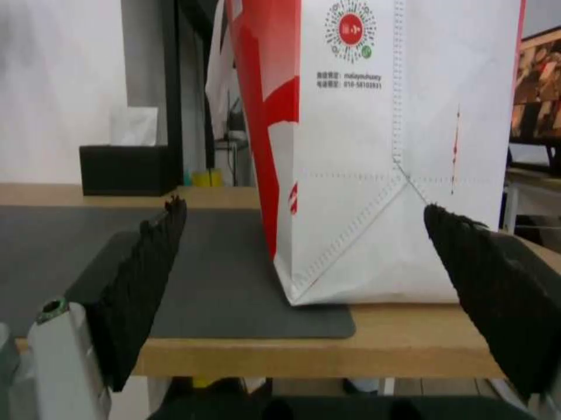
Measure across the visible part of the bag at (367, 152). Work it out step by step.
Physical size: about 24.7 cm
Edge pixels: (252, 152), (507, 152)
Size in the image = 507 - 252 = 255 px
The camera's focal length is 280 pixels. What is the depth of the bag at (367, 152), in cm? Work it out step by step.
Distance from the camera = focal length * physical size / size in the image = 280 * 24.7 / 255 = 27.1 cm
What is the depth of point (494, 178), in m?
0.264
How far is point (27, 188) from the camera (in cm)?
76.7
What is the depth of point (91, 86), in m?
0.817
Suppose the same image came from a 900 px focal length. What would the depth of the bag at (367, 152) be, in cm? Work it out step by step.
Distance from the camera = focal length * physical size / size in the image = 900 * 24.7 / 255 = 87.2 cm
